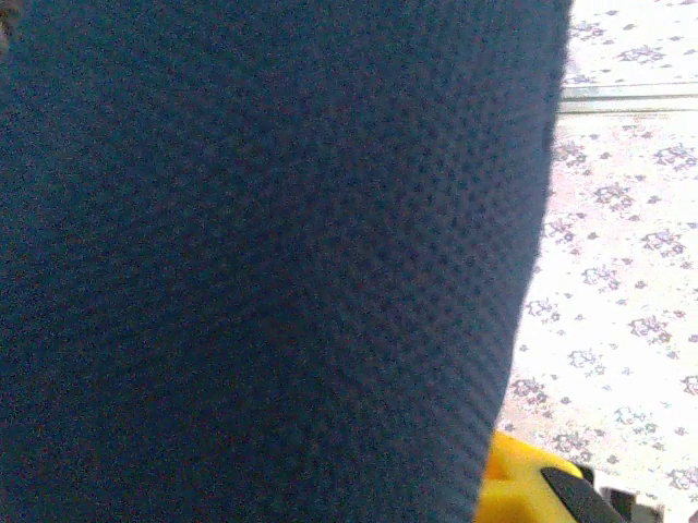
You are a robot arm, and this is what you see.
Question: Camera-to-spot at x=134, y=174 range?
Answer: 4.9 centimeters

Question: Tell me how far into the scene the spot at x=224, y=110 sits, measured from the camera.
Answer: 5.0 centimeters

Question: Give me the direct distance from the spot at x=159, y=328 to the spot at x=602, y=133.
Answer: 70.3 centimeters

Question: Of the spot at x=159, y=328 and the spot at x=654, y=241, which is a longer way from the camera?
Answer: the spot at x=654, y=241

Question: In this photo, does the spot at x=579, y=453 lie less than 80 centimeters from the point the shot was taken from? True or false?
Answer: true

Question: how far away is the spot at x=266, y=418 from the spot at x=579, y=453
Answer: 65.6 centimeters

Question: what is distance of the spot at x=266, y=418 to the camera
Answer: 4.8 centimeters

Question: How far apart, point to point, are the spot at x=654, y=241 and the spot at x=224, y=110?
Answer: 66.0 centimeters

